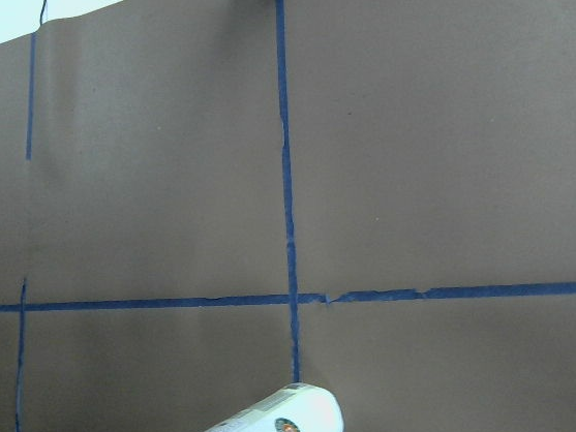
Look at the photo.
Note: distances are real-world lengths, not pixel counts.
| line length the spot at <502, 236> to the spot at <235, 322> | 28.4 cm |
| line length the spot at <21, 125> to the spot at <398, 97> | 54.8 cm |
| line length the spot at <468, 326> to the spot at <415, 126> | 19.4 cm |
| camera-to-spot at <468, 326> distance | 42.4 cm |
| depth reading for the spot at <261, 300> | 51.2 cm |
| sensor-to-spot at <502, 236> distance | 42.1 cm |
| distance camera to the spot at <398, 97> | 47.4 cm |
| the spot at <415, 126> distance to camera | 46.4 cm |
